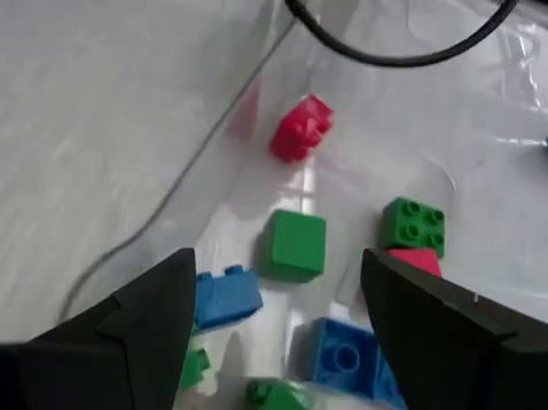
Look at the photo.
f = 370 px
- Which side of the frame, right or left, would you cut away to lose the green studded brick at (x=414, y=223) while keeping the blue brick at (x=226, y=294)?
- Right.
- From the camera's view, which way would the green studded brick at (x=414, y=223) have to be slid to move it away from the gripper, right or left?
- Right.
- If you read the image row by row starting at the bottom edge, which of the blue brick at (x=226, y=294) or the green studded brick at (x=414, y=223) comes up first?
- The blue brick.
